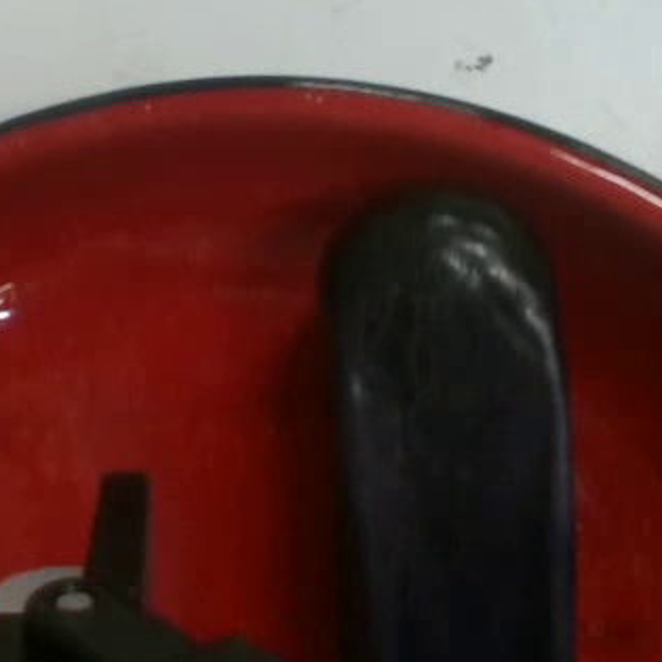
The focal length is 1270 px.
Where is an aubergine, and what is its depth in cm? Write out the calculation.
Pixel: (452, 452)
Edges: (340, 460), (569, 444)
Size in the image = √((569 − 340)² + (460 − 444)²) = 230 px
True size ≈ 3.6 cm
Depth = focal length × true size ÷ size in the image = 1270 × 3.6 ÷ 230 = 19.9 cm
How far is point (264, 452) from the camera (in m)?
0.241
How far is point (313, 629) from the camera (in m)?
0.232
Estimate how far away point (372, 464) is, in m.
0.206
